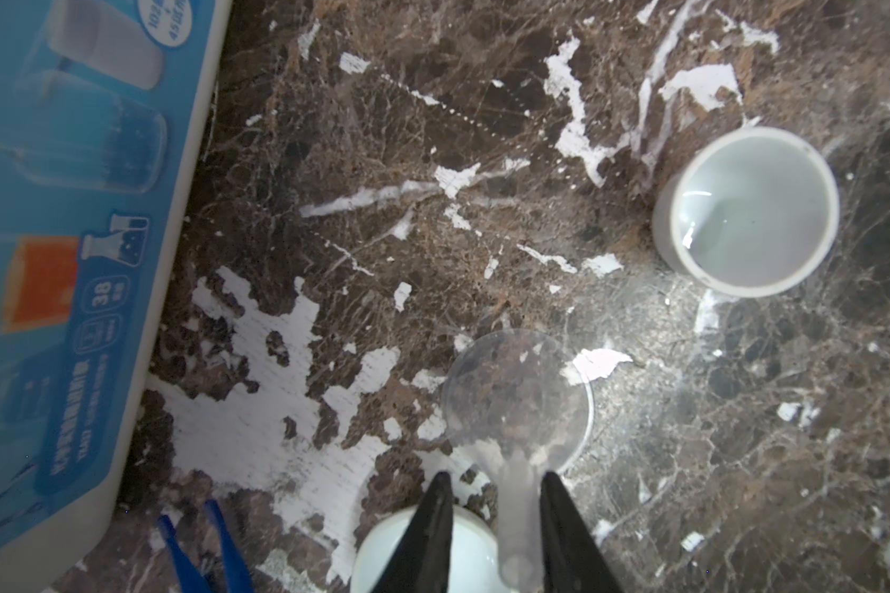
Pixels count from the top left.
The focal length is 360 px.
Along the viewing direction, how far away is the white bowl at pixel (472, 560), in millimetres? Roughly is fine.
138 mm
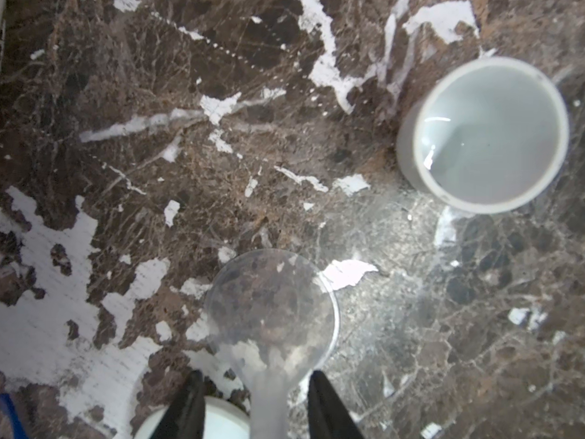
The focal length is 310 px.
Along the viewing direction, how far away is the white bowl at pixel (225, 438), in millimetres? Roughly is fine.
135 mm
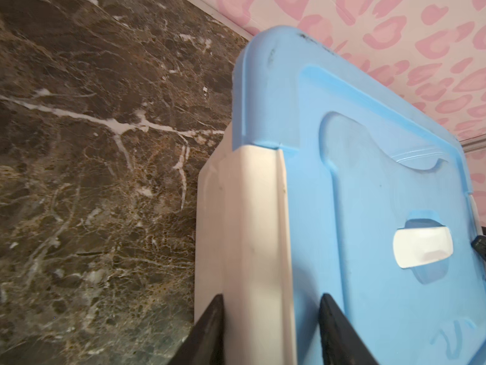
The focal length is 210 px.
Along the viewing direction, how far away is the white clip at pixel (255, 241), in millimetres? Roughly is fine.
77 mm
